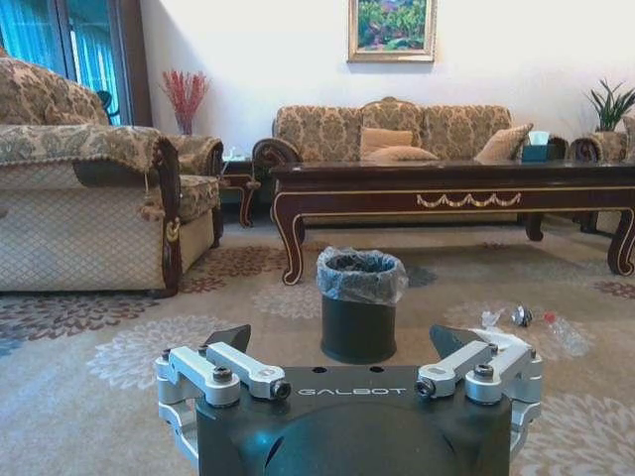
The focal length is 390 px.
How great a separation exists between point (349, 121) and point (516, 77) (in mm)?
1662

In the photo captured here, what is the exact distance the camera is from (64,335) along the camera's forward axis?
126.9 centimetres

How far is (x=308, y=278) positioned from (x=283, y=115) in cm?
199.7

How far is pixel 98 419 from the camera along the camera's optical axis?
34.13 inches

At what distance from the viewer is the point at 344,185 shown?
1.646m

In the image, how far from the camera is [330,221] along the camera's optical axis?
287.1 cm

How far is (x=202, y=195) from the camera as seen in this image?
72.83 inches

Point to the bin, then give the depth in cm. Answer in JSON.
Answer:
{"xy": [359, 303], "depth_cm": 104.7}

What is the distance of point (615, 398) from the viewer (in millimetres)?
918

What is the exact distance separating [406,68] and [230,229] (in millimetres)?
2189

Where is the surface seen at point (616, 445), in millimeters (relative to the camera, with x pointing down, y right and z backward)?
(403, 591, -773)

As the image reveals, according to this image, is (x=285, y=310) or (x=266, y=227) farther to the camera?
(x=266, y=227)

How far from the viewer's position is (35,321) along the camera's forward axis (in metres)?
1.370

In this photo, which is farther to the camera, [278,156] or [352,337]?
[278,156]

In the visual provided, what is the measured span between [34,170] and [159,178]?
395 mm

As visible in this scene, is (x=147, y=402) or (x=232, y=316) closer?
(x=147, y=402)

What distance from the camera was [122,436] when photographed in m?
0.814

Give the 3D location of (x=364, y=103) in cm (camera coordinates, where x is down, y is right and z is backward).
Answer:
(-130.2, 42.0, -363.5)
